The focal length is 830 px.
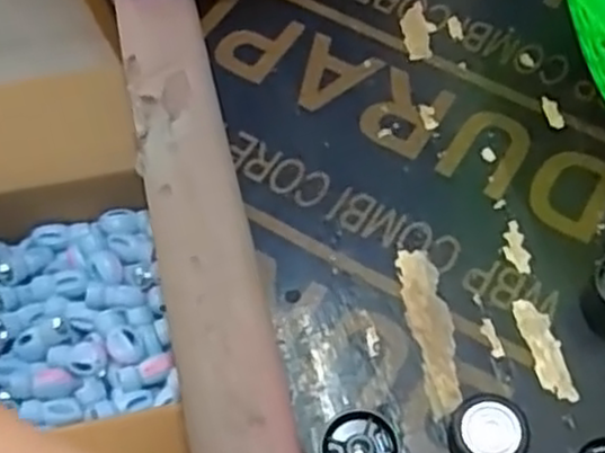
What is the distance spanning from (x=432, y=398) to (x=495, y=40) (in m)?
0.16

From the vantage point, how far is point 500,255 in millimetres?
291

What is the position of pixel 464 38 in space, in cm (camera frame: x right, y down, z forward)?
(6.7, -7.8, 34.2)

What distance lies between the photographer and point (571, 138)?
0.32 meters

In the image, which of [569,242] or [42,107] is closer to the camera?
[569,242]

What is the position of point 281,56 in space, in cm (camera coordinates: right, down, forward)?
(-0.9, -6.9, 33.9)

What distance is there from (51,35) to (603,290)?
1.19 meters

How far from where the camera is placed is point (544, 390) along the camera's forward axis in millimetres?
267

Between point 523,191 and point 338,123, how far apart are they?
75 millimetres

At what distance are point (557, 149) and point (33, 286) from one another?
0.77 meters

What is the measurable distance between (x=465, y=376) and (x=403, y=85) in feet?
0.40

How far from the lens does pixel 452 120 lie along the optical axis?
12.64 inches

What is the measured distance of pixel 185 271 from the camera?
27.9 centimetres

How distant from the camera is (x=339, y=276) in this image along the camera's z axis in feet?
0.95

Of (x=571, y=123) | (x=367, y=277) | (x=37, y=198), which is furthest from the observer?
(x=37, y=198)

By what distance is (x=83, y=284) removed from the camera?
961mm

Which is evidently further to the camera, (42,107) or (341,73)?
(42,107)

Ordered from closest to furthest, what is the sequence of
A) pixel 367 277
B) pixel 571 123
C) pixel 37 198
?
pixel 367 277 → pixel 571 123 → pixel 37 198

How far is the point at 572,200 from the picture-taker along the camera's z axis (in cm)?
30.2

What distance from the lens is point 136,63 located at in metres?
0.33

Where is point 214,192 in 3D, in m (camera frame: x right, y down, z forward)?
(-0.032, -0.012, 0.303)

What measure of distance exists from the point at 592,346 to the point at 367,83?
13.3 centimetres

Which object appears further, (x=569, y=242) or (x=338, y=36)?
(x=338, y=36)
